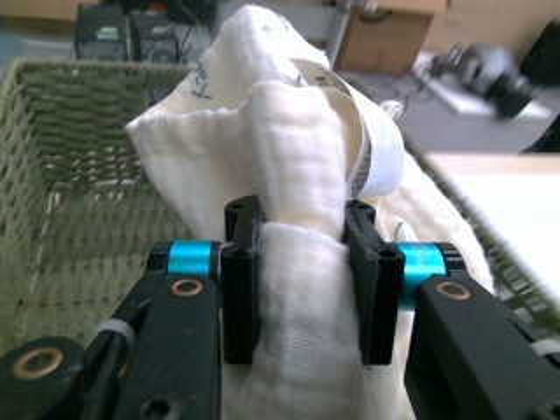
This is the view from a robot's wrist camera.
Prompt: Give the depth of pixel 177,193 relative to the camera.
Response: Around 14.4 centimetres.

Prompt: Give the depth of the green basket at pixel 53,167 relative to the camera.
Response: Around 29.9 centimetres.

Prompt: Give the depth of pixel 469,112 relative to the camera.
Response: Around 222.3 centimetres.

